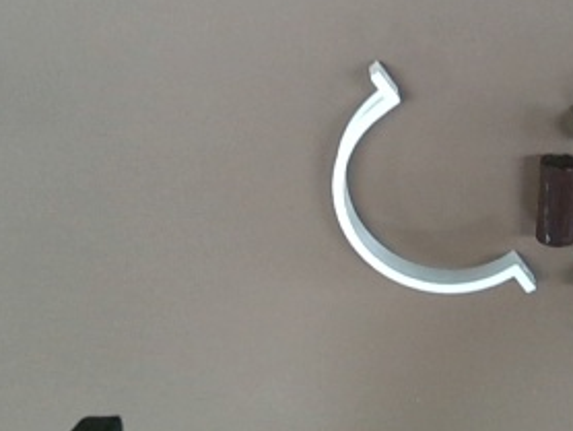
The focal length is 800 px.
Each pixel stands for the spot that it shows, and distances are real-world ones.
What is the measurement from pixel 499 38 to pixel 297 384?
321 mm

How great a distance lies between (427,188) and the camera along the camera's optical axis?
57.2 centimetres

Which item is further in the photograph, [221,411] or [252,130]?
[221,411]

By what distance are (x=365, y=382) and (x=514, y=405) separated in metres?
0.122

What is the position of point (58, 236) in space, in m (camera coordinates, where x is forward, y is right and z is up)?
(0.637, -0.169, -0.014)

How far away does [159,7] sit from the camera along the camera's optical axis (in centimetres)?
54.8

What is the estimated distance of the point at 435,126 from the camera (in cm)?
55.1

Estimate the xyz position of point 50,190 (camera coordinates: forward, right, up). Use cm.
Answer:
(62.1, -17.1, 1.9)

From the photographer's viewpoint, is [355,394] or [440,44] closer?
[440,44]

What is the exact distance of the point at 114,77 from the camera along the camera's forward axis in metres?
0.575

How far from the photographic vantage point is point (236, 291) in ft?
2.077

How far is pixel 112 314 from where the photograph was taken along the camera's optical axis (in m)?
0.659

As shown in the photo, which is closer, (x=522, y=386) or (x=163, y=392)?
(x=522, y=386)

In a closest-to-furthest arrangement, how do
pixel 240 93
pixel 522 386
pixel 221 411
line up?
pixel 240 93
pixel 522 386
pixel 221 411

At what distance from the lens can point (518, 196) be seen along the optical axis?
563mm

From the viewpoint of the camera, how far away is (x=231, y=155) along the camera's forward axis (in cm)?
58.6

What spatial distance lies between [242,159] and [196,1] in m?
0.116

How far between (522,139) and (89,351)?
15.04 inches

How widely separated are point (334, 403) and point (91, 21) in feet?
1.142

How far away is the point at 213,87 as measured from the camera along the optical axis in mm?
566

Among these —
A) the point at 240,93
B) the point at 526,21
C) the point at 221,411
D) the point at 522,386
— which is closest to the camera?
the point at 526,21

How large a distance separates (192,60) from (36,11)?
4.31 inches

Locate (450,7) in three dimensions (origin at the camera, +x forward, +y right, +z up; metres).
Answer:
(0.515, 0.108, 0.138)
